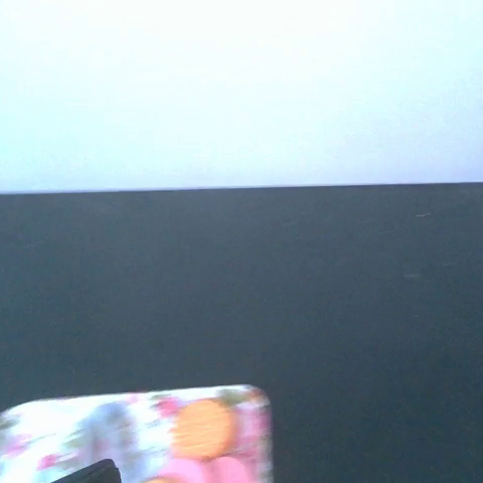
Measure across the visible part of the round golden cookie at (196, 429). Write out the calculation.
Actual size ≈ 4.9 cm
Opposite edges: (172, 429), (235, 429)
Size in the image = 235 - 172 = 63 px
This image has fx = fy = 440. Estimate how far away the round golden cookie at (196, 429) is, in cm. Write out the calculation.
Depth = focal length × actual size / size in the image = 440 × 4.9 / 63 = 34.2 cm
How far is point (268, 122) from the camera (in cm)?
55.9
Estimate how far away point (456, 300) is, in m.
0.44
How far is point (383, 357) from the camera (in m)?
0.39
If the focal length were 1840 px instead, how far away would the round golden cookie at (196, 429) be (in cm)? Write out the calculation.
Depth = focal length × actual size / size in the image = 1840 × 4.9 / 63 = 143.1 cm
